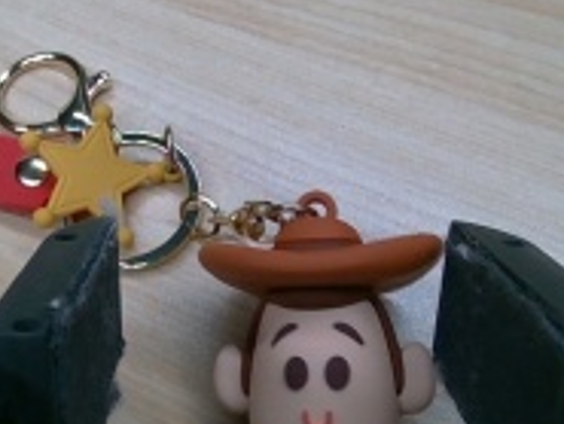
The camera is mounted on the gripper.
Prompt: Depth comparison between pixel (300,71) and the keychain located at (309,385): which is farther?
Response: Pixel (300,71).

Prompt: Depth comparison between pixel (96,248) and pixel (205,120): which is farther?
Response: Pixel (205,120).

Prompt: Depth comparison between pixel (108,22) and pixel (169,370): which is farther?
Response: Pixel (108,22).

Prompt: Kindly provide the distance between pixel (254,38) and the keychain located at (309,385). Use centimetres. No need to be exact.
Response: 9cm.

